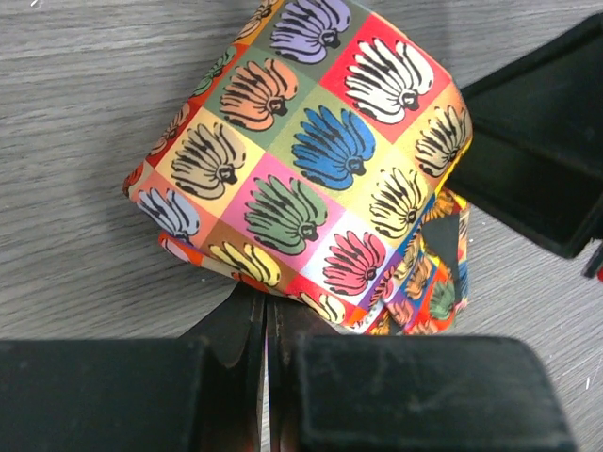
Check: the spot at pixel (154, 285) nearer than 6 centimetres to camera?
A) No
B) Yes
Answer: A
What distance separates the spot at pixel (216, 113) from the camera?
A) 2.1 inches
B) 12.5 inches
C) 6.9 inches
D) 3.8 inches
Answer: D
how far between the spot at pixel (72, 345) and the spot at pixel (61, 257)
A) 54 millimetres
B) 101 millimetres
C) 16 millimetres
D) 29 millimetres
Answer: B
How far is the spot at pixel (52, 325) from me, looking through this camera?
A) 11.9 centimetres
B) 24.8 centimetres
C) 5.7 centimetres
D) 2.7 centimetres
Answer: A
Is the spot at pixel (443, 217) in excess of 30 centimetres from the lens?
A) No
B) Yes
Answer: A
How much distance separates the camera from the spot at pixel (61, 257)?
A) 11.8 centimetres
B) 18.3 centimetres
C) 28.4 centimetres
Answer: A
